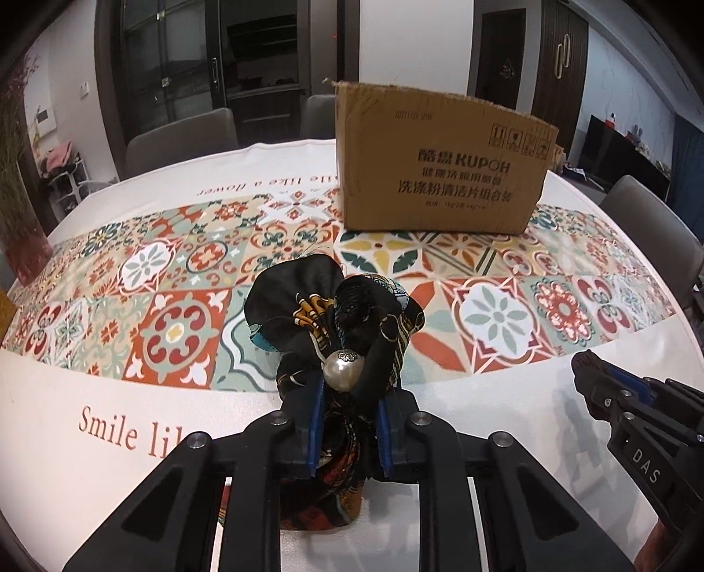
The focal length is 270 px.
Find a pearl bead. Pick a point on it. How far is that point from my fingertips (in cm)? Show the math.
Where the fingertips would meet: at (348, 369), depth: about 13.1 cm
Pearl bead: at (343, 365), depth: about 9.4 cm
Forward = object depth - fingertip depth = 9.4 - 13.1 = -3.7 cm
Right of the fingertips: about -0.2 cm
Down from the fingertips: about -1.1 cm
Straight-line distance = sqrt(forward^2 + right^2 + down^2) = sqrt((-3.7)^2 + (-0.2)^2 + (-1.1)^2) = 3.9 cm
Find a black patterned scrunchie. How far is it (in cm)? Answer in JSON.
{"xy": [335, 317], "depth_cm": 10.3}
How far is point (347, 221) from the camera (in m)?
0.265
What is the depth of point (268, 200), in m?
0.339
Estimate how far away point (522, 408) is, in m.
0.150
